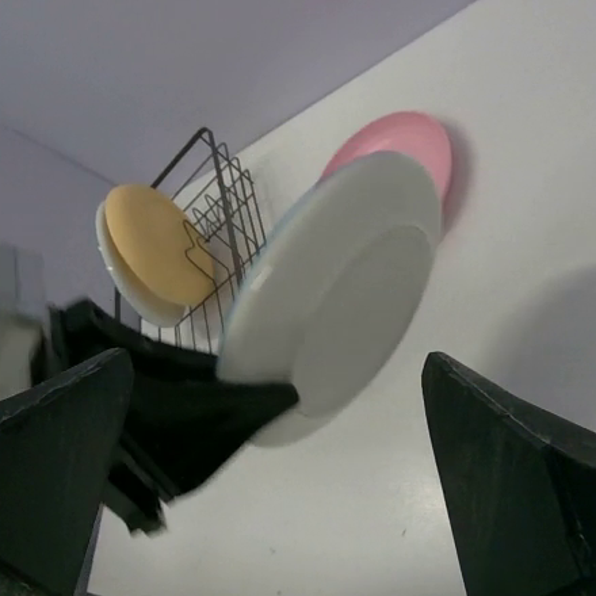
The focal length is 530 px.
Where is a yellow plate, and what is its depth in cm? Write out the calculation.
Position in the image: (155, 239)
Edges: (118, 186), (200, 301)
Apparent span = sqrt((200 - 118)**2 + (301 - 186)**2) = 141 px
True span ~ 18.6 cm
Depth = focal length * true span / apparent span = 530 * 18.6 / 141 = 69.9 cm
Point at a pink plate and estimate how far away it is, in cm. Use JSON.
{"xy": [413, 134], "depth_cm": 60.8}
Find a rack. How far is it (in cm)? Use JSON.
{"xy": [224, 213], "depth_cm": 86.9}
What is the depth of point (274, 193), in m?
0.79
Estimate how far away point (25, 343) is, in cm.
16.9
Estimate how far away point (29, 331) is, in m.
0.17
